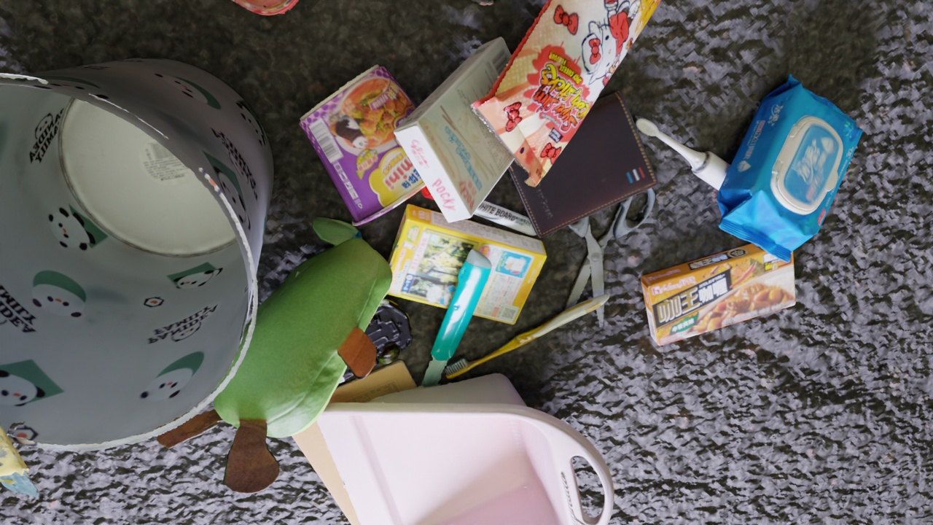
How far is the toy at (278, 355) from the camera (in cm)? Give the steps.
Opposite edges: (385, 259), (224, 484)
True size parallel to the image plane ≈ 23.7 cm
Size in the image = √((385 - 224)² + (484 - 259)²) = 277 px
Focal length ≈ 670 px
Depth = focal length · true size / size in the image = 670 · 23.7 / 277 = 57.3 cm
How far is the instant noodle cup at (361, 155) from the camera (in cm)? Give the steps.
Opposite edges: (341, 87), (404, 201)
True size parallel to the image plane ≈ 10.9 cm
Size in the image = √((404 - 341)² + (201 - 87)²) = 130 px
Depth = focal length · true size / size in the image = 670 · 10.9 / 130 = 56.2 cm
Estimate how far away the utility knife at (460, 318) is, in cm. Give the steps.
Opposite edges: (482, 254), (425, 386)
True size parallel to the image plane ≈ 14.2 cm
Size in the image = √((482 - 425)² + (386 - 254)²) = 144 px
Depth = focal length · true size / size in the image = 670 · 14.2 / 144 = 66.1 cm
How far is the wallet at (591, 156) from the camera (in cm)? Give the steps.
Opposite edges: (517, 190), (638, 135)
True size parallel to the image plane ≈ 12.3 cm
Size in the image = √((638 - 517)² + (190 - 135)²) = 133 px
Depth = focal length · true size / size in the image = 670 · 12.3 / 133 = 62.0 cm
